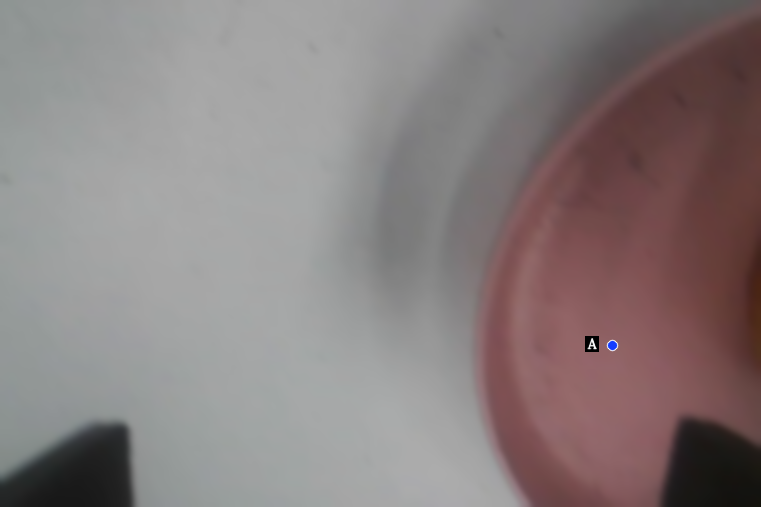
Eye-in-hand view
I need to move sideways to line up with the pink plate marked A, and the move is 76 millimeters to the right.
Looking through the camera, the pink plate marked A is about 244 millimeters away.
